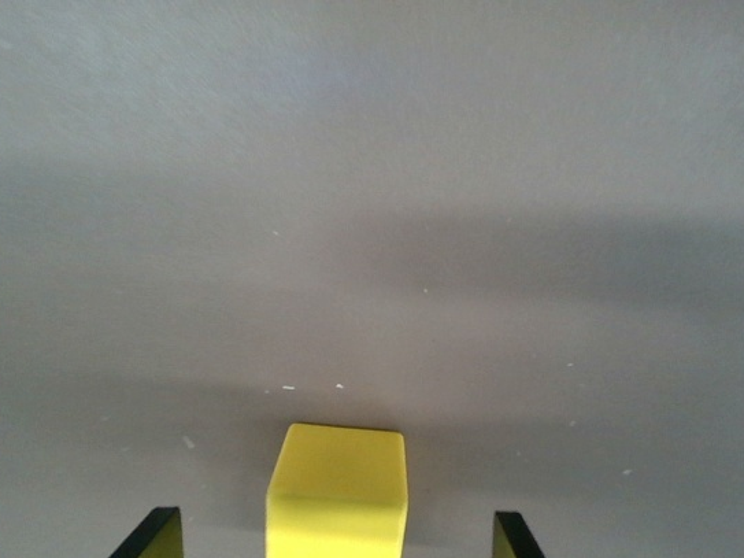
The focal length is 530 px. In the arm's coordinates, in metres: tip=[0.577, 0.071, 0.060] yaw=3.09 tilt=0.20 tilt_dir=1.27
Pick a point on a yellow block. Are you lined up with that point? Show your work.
Yellow block: pixel (339, 483)
Spot straight below the gripper: (349, 480)
Error right in the image ~ -0.004 m
Error up in the image ~ -0.001 m
Image right, in the arm's axes = (cos(yaw), sin(yaw)) = (cos(3.09), sin(3.09)) = (-0.999, 0.052)
Image up, in the arm's axes = (-sin(yaw), cos(yaw)) = (-0.052, -0.999)
Move = error right * image right + error up * image up = -0.004 * (-0.999, 0.052) + (-0.001) * (-0.052, -0.999) = (0.004, 0.001) m
New position = tip + move = (0.577, 0.071) + (0.004, 0.001) = (0.581, 0.072) m
Length of the move = sqrt(0.004**2 + 0.001**2) = 0.004 m
Lined up (within 0.02 m)? 0.004 < 0.02, so yes
